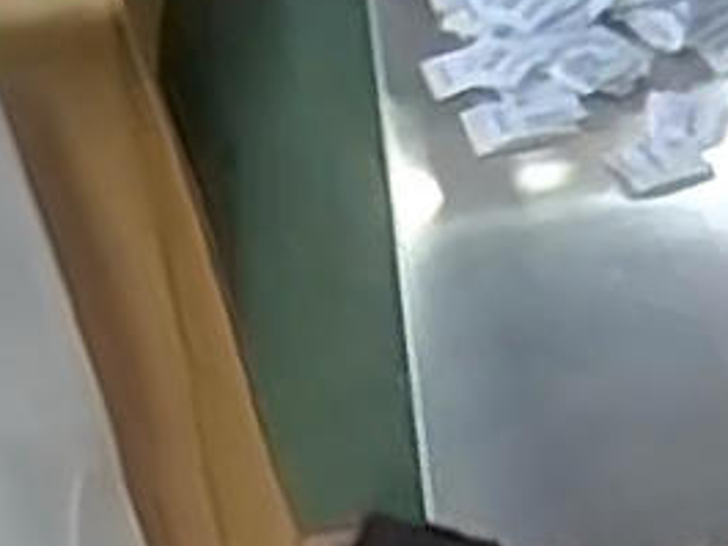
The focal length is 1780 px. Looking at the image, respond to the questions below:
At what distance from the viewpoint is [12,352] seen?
35.1cm

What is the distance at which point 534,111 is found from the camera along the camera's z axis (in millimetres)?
854

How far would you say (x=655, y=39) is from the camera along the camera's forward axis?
2.901ft

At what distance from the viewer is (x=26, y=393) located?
0.355 metres

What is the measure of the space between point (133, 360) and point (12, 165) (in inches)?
2.22

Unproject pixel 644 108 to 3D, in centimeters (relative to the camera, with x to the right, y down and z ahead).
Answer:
(13.4, -7.9, 84.6)

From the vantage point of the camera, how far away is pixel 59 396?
14.10 inches

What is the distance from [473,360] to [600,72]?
0.217 m

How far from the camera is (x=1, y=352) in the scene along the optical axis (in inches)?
13.77

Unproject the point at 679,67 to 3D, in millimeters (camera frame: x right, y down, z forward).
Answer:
(156, -102, 872)

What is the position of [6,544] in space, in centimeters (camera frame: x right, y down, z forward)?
(-7.2, 5.5, 37.0)

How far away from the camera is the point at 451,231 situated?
77.3cm

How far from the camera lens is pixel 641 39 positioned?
886mm

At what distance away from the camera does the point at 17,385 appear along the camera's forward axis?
1.160 feet
